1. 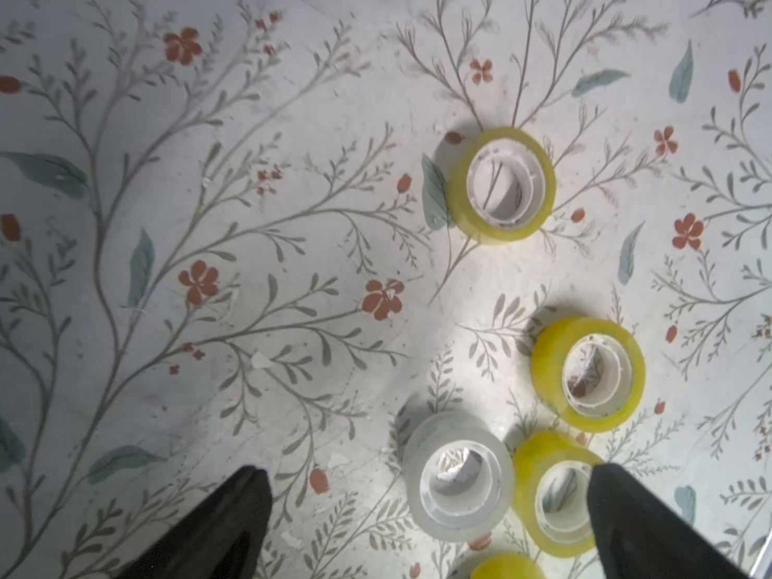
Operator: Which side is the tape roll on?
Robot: right
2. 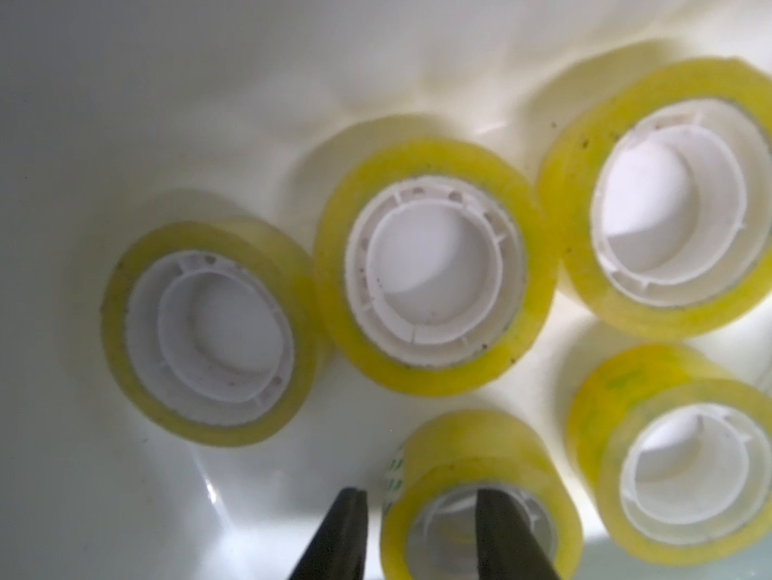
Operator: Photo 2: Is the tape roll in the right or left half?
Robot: left
